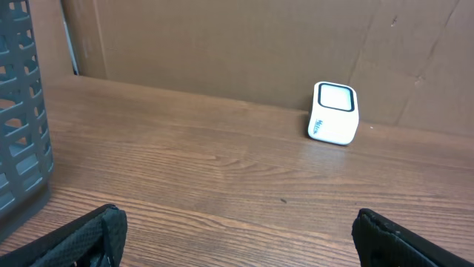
Give me the side offset to the basket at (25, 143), measured from the fingertips. Answer: 0.211 m to the left
Along the approach direction, how far must the gripper still advance to reach the basket? Answer: 0.137 m
